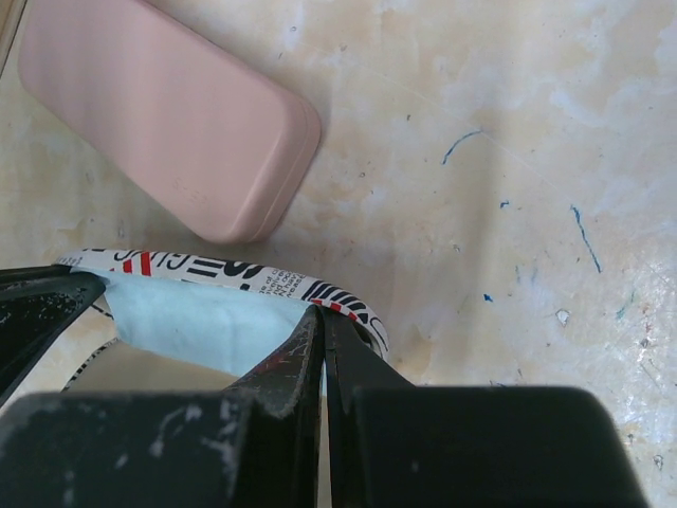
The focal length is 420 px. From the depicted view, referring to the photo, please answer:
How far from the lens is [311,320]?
12.5 cm

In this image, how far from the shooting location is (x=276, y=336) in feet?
0.581

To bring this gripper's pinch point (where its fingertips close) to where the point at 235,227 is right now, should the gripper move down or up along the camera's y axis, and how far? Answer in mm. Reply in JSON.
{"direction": "up", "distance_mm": 32}

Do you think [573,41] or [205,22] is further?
[205,22]

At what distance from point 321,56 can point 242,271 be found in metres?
0.097

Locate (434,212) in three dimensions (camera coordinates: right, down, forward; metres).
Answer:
(0.037, -0.018, 0.161)

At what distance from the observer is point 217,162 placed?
0.165 meters

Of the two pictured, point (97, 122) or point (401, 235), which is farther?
point (97, 122)

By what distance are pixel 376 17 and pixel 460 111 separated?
5.2cm

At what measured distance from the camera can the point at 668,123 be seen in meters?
0.129

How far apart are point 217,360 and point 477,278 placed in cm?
12.4

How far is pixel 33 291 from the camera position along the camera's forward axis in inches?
6.58

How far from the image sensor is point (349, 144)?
0.173m

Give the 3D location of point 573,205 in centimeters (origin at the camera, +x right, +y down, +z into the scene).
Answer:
(8.1, -1.8, 14.2)

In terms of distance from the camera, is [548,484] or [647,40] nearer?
[548,484]

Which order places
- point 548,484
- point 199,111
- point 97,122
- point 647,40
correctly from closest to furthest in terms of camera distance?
point 548,484, point 647,40, point 199,111, point 97,122

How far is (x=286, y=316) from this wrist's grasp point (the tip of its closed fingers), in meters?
0.026

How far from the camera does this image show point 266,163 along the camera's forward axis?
0.514 ft

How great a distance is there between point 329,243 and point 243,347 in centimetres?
6.1

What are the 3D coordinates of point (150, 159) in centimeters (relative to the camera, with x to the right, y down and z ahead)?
(-8.1, -4.3, 17.9)

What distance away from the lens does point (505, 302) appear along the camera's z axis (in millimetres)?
154

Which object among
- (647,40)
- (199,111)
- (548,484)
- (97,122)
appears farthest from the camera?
(97,122)

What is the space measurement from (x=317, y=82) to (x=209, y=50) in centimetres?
4.5

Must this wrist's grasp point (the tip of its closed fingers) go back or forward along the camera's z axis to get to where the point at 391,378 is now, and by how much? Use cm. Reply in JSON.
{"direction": "back", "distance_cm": 6.5}

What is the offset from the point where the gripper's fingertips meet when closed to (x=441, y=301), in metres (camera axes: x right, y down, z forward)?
(0.044, -0.003, 0.015)

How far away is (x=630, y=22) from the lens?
0.131 meters

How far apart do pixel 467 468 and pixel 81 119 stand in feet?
0.739
